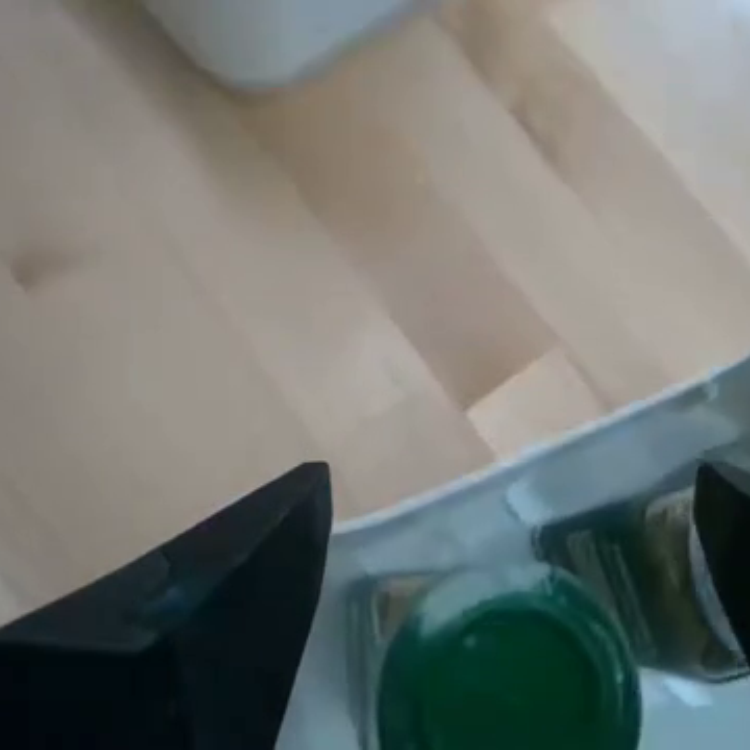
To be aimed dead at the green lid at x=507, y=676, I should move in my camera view down.
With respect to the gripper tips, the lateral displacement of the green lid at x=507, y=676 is 0.2 centimetres to the left.
